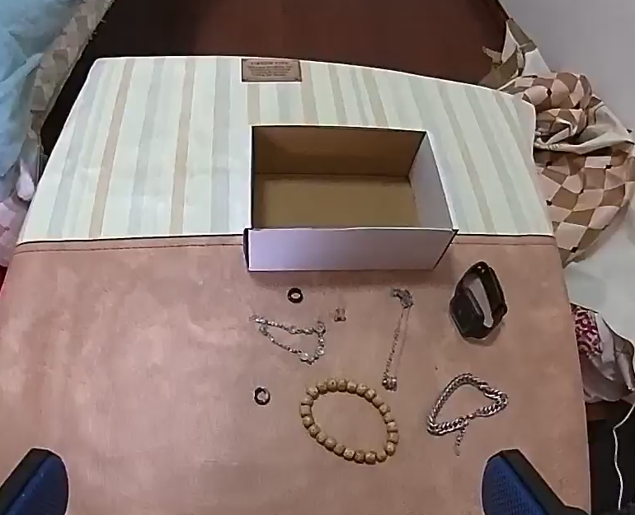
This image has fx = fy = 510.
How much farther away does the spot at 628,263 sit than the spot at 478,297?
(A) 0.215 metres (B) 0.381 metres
B
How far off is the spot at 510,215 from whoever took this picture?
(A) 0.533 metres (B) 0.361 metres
A
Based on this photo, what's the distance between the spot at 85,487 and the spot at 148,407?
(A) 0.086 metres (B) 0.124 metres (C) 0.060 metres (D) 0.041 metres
A
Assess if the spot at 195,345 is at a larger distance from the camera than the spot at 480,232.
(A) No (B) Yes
A
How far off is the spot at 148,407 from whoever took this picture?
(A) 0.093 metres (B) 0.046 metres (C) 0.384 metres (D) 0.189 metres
C
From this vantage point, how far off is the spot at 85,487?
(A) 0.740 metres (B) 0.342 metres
B
